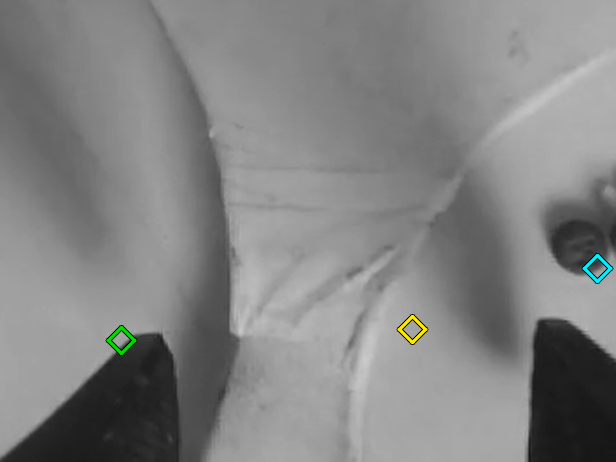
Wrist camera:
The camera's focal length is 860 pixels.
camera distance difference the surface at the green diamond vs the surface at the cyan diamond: 2.0 cm
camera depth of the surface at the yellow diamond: 13.5 cm
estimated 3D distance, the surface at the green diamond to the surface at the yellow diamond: 4.8 cm
